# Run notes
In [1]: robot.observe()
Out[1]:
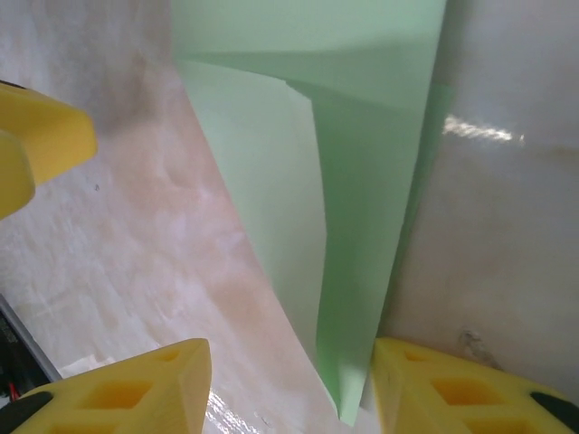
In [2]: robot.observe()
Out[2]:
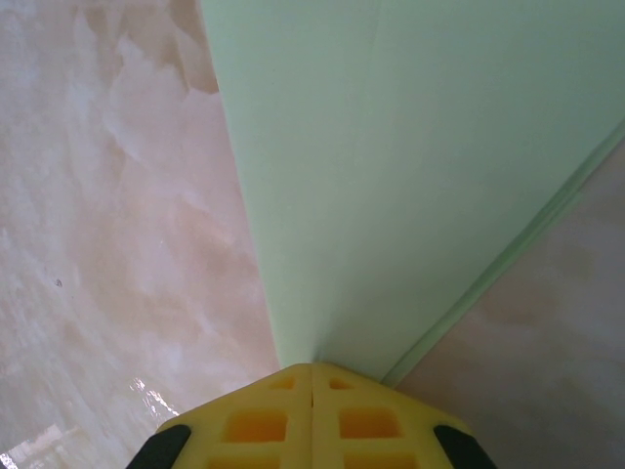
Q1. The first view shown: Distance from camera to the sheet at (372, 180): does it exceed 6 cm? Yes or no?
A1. yes

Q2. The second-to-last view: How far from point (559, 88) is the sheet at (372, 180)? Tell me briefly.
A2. ~4.0 cm

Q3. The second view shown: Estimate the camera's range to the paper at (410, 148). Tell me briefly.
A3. That's 7.1 cm.

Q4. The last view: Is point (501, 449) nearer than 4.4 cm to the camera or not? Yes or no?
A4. no

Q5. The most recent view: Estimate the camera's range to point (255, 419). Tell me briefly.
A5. Somewhere near 7.1 cm.

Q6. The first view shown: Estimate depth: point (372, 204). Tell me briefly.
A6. Close to 8.9 cm.

